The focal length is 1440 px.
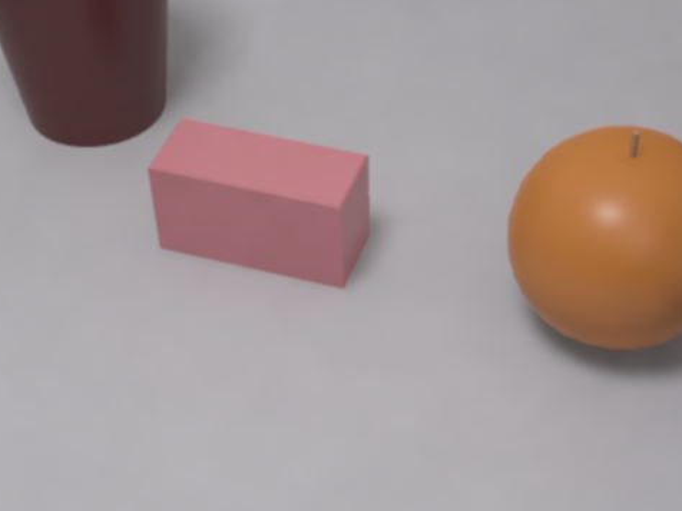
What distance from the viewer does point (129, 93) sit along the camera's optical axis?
2.009 ft

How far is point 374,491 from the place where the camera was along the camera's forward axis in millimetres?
488

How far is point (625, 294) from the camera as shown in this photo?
1.593 ft

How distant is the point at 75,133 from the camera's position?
2.039 feet

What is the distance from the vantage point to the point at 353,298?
0.556 m

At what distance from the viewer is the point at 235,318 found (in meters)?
0.550

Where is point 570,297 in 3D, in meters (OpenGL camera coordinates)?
(0.079, -0.014, -0.494)

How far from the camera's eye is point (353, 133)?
63.0 cm

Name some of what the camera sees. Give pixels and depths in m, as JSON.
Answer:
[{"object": "cup", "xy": [76, 12], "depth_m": 0.570}, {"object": "box", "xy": [261, 202], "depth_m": 0.542}]

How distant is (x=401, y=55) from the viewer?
0.672m
